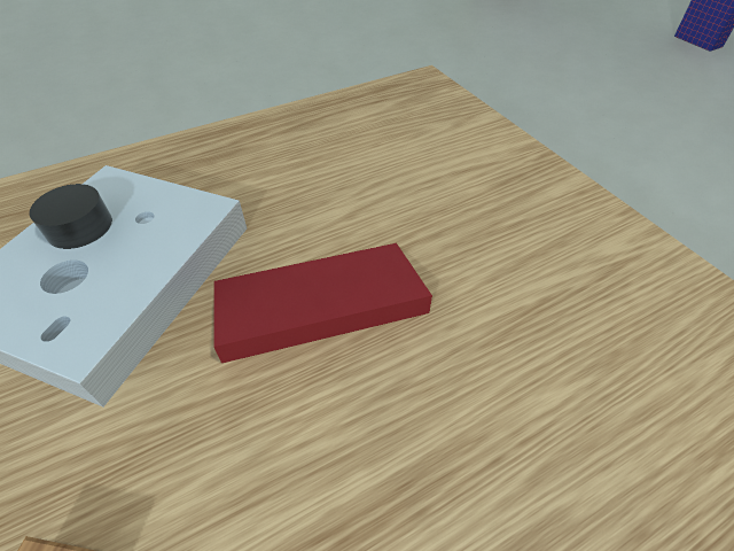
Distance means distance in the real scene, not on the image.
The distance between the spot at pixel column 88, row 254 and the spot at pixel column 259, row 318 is 4.3 inches.
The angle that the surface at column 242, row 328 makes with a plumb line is 75°.
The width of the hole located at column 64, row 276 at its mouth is 1.0 inches.
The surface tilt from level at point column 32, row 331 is 0°.
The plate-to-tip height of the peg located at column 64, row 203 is 0.7 inches.
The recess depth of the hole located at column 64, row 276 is 0.6 inches.
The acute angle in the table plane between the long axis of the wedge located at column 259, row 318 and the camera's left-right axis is 16°.
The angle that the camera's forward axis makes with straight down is 41°.
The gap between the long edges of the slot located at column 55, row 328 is 0.3 inches.
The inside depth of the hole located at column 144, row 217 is 0.2 inches.
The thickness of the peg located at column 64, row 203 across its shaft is 1.5 inches.
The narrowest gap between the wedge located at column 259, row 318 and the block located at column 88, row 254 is 0.2 inches.
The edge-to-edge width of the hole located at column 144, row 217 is 0.4 inches.
